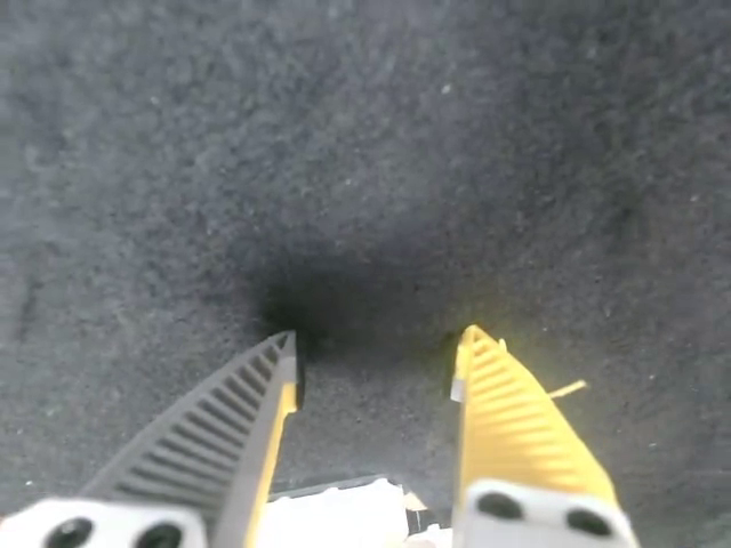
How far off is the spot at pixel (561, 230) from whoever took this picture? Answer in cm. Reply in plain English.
Looking through the camera, the spot at pixel (561, 230) is about 11.8 centimetres away.
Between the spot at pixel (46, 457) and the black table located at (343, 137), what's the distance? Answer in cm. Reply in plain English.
Taking depth into account, the spot at pixel (46, 457) and the black table located at (343, 137) are 14.2 centimetres apart.
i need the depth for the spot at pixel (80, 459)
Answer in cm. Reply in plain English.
Measured from the camera, the spot at pixel (80, 459) is 16.6 centimetres away.
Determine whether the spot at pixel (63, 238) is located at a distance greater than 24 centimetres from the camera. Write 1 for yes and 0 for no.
0
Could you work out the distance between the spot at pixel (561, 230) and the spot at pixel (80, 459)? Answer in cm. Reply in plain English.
As the crow flies, the spot at pixel (561, 230) to the spot at pixel (80, 459) is 15.9 centimetres.
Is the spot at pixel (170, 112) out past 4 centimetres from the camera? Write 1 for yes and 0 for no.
1
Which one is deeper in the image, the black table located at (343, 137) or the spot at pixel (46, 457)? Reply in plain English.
From the camera's viewpoint, the farther of the spot at pixel (46, 457) and the black table located at (343, 137) is the spot at pixel (46, 457).
